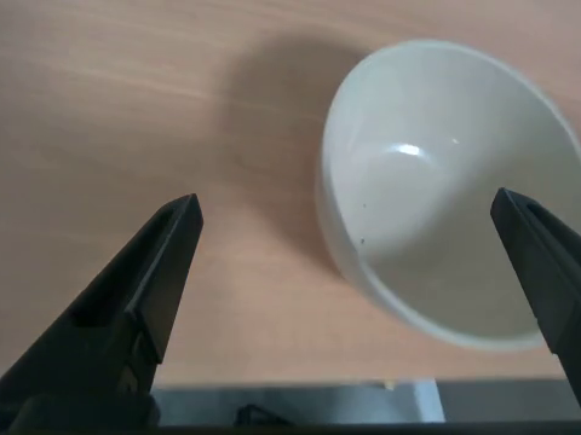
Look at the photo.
1. For this image, determine the depth of the spot at pixel <299, 76>. Report lengths in cm. Digits only.
22.6
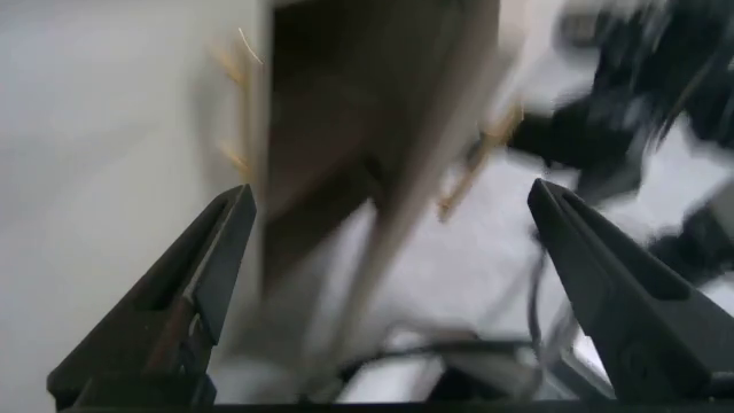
2. For this image, determine the depth of the spot at pixel <265, 394>. Report lengths in cm. Digits only.
71.4
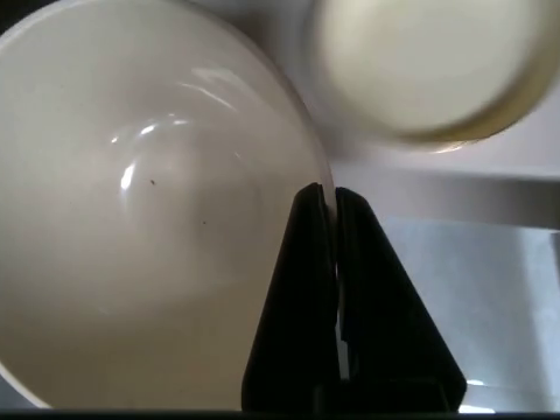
3. For this image, determine the depth of the spot at pixel <140, 112>. Report lengths in cm. Digits only.
17.9
